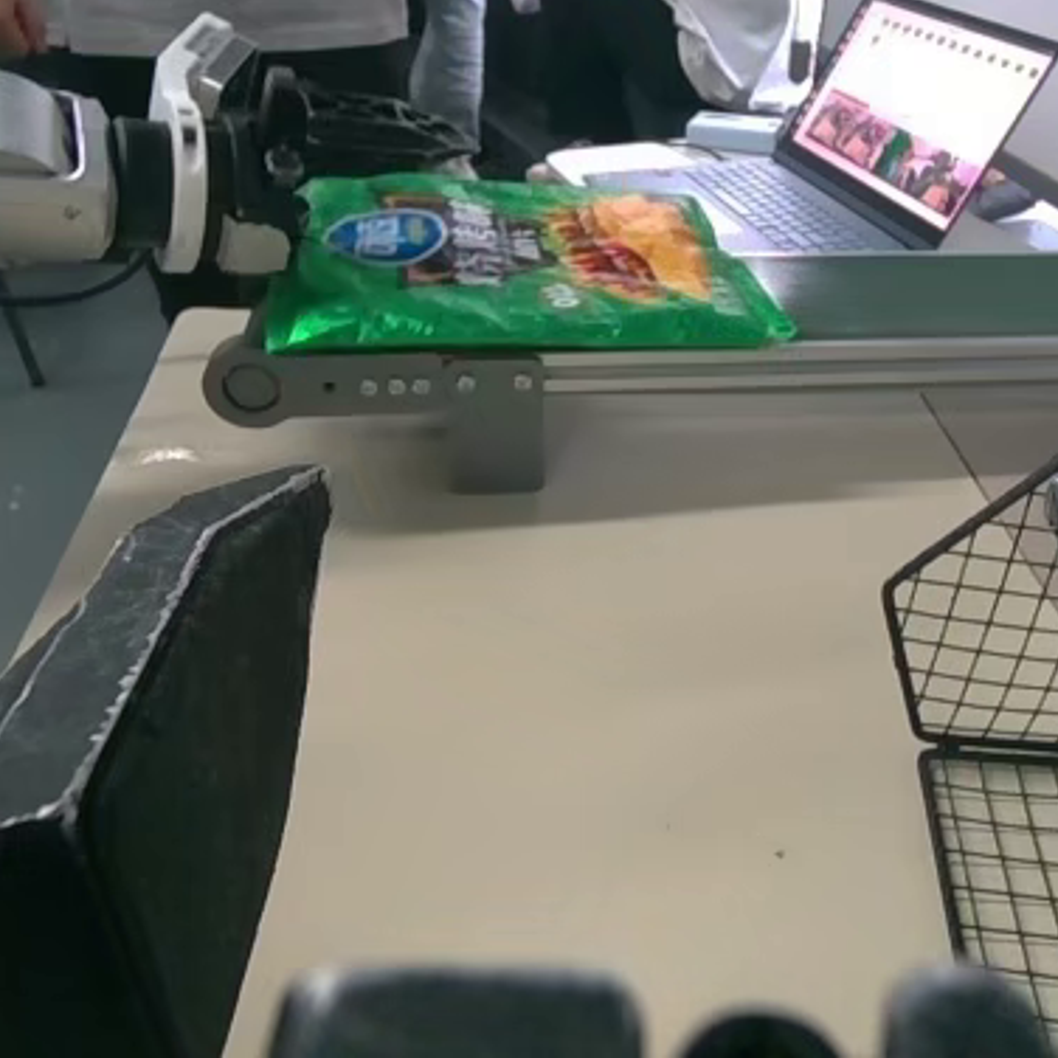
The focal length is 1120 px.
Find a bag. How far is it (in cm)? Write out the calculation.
Location: (412, 263)
Edge pixels: (292, 265), (731, 259)
Span in the image = sqrt((731 - 292)^2 + (265 - 259)^2) = 439 px
True span: about 21.0 cm
Depth = focal length * true span / span in the image = 1120 * 21.0 / 439 = 53.6 cm
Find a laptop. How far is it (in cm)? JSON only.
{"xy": [876, 170], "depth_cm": 114.1}
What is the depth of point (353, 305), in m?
0.468
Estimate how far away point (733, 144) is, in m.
1.367
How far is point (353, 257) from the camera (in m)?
0.496
